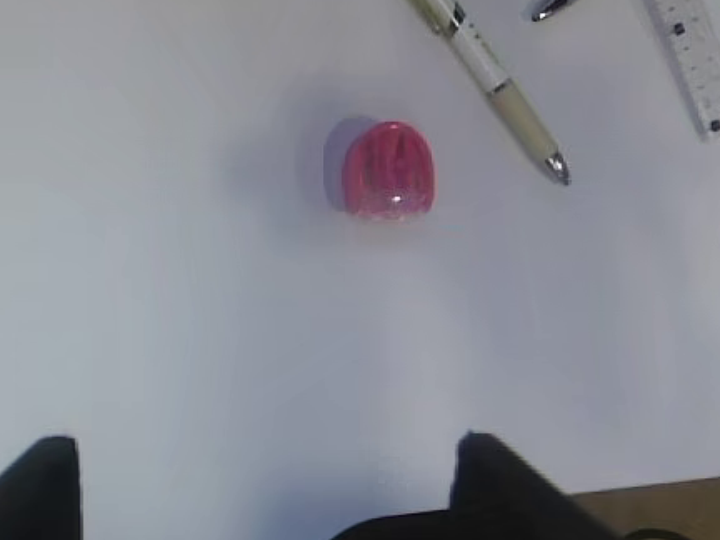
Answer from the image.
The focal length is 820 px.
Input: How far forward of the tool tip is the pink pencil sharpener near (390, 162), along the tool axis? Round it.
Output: 24 centimetres
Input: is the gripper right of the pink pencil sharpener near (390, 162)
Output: No
